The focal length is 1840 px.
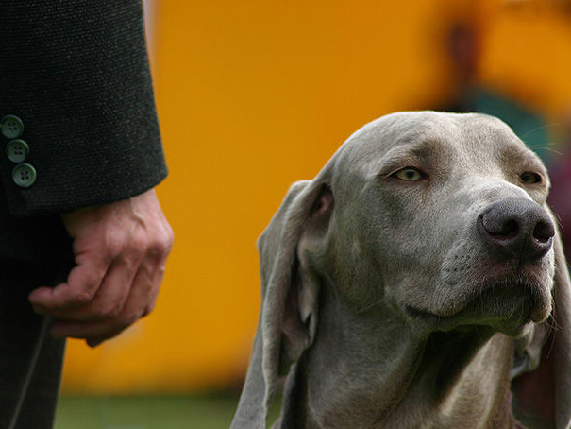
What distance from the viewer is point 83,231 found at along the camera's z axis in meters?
4.35

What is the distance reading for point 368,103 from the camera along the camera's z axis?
14096 mm

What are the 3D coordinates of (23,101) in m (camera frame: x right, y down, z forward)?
(-0.59, -0.25, 4.14)

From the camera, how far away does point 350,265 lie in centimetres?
504

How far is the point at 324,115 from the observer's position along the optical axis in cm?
1409

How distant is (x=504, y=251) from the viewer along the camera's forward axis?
4.03 metres

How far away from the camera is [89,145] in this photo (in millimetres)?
4249

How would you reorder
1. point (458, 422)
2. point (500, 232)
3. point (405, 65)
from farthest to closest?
1. point (405, 65)
2. point (458, 422)
3. point (500, 232)

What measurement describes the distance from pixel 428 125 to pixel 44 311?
115 centimetres

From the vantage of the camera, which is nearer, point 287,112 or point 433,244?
point 433,244

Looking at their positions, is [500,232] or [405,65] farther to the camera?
[405,65]

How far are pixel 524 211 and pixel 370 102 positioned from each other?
10.2 meters

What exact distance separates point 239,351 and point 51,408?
9.41 m

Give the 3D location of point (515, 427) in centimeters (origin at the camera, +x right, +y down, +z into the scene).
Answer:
(67, 62, 537)

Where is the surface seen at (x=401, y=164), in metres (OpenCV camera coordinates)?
(0.30, -0.13, 4.77)

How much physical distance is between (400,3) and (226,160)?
72.1 inches

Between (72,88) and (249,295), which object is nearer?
(72,88)

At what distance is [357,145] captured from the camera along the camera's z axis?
17.0 feet

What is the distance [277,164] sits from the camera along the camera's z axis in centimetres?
1420

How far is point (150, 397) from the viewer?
47.6 feet

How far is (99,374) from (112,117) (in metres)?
10.2

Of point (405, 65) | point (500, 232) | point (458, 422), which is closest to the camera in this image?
point (500, 232)

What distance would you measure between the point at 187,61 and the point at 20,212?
998 centimetres
